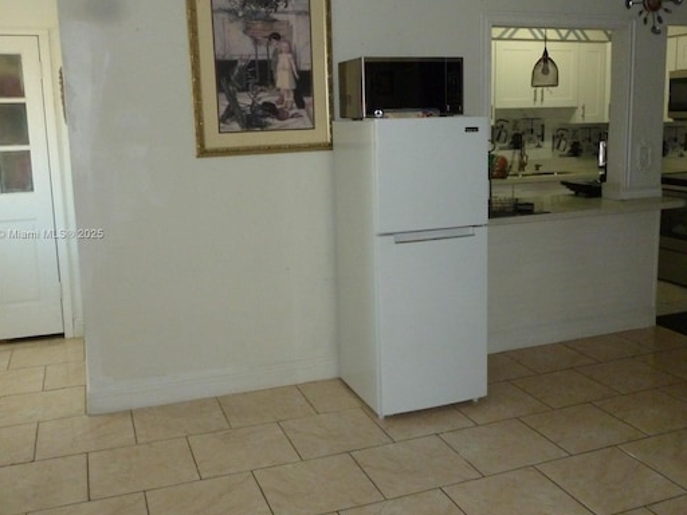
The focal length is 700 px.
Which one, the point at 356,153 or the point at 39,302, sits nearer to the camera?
the point at 356,153

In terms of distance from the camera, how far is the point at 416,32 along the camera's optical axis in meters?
3.70

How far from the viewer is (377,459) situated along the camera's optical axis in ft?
9.83

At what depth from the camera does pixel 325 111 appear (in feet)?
11.8

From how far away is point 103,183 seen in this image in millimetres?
3328

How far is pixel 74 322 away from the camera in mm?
4735

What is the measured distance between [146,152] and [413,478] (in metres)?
1.93

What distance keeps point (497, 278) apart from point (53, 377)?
8.62ft

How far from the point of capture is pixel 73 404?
12.0 ft

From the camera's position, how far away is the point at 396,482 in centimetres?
281

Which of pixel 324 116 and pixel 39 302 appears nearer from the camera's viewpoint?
pixel 324 116

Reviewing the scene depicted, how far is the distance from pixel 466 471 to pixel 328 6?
7.58 ft

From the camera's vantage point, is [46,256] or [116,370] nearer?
[116,370]

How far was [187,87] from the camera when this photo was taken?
132 inches

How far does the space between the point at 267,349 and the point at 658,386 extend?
2.07m

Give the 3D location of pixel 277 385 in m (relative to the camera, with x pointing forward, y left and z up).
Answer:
(3.79, 0.36, -0.69)

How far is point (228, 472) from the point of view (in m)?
2.92

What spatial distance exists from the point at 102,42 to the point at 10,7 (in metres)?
1.44

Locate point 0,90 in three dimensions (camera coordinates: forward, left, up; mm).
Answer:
(4332, 2112, 1031)

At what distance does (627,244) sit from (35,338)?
392 centimetres

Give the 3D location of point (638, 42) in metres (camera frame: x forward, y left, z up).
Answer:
(4.20, -1.81, 1.32)
